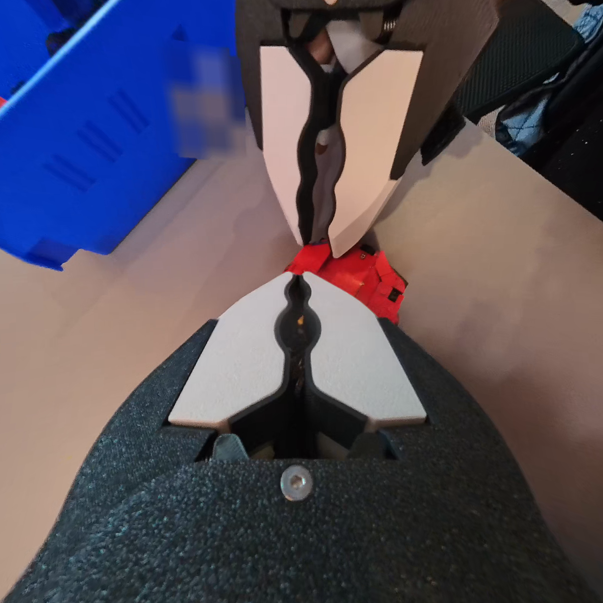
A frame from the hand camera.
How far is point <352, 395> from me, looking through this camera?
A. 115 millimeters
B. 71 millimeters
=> B.
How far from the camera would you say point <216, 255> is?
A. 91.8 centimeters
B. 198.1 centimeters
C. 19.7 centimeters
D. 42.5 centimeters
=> C.
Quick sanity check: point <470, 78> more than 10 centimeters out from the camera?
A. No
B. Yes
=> B.
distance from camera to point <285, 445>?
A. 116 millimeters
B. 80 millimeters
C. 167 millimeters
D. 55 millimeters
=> C.
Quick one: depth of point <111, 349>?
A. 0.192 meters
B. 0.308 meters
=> A.
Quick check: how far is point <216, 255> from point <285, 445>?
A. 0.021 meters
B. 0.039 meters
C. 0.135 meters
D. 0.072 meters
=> C.
